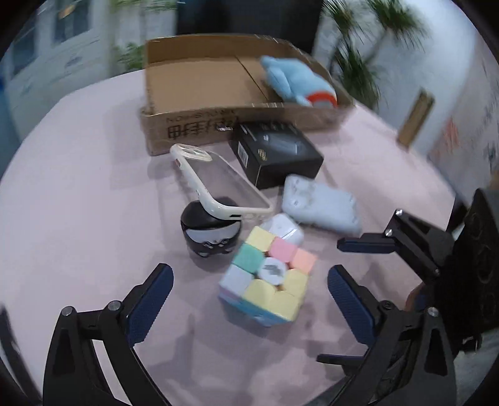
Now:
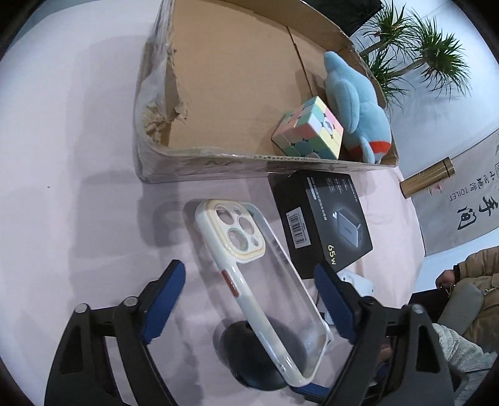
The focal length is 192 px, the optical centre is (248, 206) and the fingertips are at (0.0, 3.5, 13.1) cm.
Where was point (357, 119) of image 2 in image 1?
[288, 86]
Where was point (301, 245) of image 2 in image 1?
[246, 162]
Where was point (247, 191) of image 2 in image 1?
[212, 149]
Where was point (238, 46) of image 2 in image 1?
[198, 80]
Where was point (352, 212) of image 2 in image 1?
[289, 137]
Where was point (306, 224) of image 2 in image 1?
[244, 148]
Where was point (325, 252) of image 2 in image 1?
[256, 156]
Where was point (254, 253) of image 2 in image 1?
[199, 156]
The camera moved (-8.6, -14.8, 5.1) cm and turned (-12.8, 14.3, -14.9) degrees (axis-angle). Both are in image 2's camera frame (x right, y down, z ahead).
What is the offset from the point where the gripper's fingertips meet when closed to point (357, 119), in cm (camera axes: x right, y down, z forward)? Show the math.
Same point in image 1: (288, 86)
Lens distortion: too large to triangulate
Depth by eye ≈ 21.7 cm
Right of the camera ≈ 15.4 cm
Down from the camera ≈ -12.1 cm
From the fingertips = (right, down, depth) - fingertips = (15.4, -12.1, 21.7) - (0.0, 3.5, 13.1) = (15.4, -15.6, 8.6) cm
Would closing now pinch that exact spot? no
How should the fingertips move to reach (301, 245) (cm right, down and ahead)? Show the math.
Same point in image 1: (246, 162)
Lens distortion: small
Without the rotation = (246, 162) rotated by (12.8, -14.3, 14.9) degrees = (214, 106)
Parallax in y = 106 - 245 = -139 px
Pixels from centre = 106 - 206 = -100 px
Depth = (focal length · move down - pixels from centre · move ahead) / parallax = (192 · (-14.8) - (-100) · 5.1) / (-139) = (-2841.6 - (-510)) / (-139) = -2331.6 / (-139) = 16.8 cm
Right of the camera ≈ 4.9 cm
Down from the camera ≈ 3.6 cm
From the fingertips = (right, down, depth) - fingertips = (4.9, 3.6, 16.8) - (0.0, 3.5, 13.1) = (4.9, 0.1, 3.7) cm
Would closing now pinch that exact spot? no
